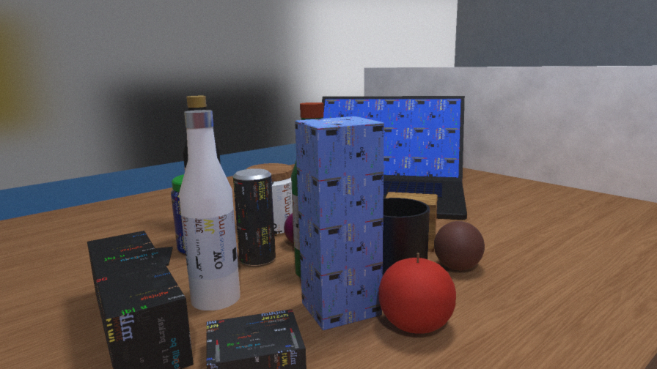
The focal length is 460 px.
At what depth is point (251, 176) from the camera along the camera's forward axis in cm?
61.8

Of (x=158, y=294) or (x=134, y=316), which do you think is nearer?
(x=134, y=316)

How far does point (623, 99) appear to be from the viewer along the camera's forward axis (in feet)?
2.986

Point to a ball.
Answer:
[459, 245]

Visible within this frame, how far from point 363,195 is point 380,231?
0.161 feet

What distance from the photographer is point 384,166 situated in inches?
42.79

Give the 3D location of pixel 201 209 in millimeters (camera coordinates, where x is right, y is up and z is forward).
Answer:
(-141, -27, 508)

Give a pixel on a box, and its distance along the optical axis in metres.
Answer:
(340, 217), 0.471 metres

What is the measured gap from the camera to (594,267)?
629 millimetres

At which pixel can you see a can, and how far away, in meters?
(254, 217), 0.630 meters

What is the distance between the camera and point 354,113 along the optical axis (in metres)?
1.144

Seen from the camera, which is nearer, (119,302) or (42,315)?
(119,302)

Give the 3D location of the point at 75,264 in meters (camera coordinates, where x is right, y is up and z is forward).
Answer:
(-0.374, -0.118, 0.674)

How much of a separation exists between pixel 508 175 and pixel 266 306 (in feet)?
2.616

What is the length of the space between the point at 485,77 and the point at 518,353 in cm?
82.8

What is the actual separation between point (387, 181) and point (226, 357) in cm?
70.0

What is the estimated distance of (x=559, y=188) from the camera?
1011 mm

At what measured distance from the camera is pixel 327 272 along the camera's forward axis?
480mm

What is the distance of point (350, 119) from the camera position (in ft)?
1.614

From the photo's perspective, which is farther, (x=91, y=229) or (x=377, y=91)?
(x=377, y=91)
